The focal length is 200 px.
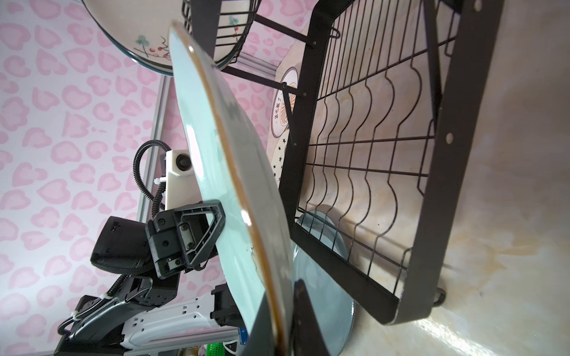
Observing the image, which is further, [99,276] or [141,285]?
[99,276]

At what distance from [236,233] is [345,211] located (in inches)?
7.71

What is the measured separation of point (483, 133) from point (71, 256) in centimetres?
99.2

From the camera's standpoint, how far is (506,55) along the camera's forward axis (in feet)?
0.561

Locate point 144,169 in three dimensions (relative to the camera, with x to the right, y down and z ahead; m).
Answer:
(-0.484, -0.031, 0.693)

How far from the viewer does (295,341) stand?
0.202 ft

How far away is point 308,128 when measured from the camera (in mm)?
414

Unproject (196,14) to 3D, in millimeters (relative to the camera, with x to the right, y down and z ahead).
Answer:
(-56, -99, 127)

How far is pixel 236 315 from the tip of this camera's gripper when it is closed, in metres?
0.440

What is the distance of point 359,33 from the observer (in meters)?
0.352

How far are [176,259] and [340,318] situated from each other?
23.9 centimetres

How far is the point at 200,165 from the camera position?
0.195 meters

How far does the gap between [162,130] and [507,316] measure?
0.857 m

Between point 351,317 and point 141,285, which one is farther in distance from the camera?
point 141,285

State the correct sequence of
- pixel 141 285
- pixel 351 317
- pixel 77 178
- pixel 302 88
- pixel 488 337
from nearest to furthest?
pixel 488 337 < pixel 351 317 < pixel 141 285 < pixel 302 88 < pixel 77 178

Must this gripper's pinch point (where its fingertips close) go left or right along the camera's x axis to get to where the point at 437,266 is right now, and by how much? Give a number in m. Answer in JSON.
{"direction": "right", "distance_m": 0.129}

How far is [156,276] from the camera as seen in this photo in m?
0.302

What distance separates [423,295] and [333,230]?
15.3 centimetres

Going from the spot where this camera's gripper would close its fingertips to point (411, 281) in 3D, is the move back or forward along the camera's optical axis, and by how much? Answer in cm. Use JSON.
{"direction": "forward", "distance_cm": 6.2}

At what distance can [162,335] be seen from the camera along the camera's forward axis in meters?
0.434

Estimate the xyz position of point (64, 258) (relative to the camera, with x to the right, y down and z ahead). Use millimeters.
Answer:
(-682, 232, 617)

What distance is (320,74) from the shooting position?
0.412 metres

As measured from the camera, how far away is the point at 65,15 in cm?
62.4

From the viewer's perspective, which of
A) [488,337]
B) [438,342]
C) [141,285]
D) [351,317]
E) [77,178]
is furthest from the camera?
[77,178]

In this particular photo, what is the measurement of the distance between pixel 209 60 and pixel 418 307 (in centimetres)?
21.8

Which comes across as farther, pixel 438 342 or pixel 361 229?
pixel 361 229

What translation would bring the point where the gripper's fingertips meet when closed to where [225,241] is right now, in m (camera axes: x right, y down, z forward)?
(-0.061, 0.012, 0.119)
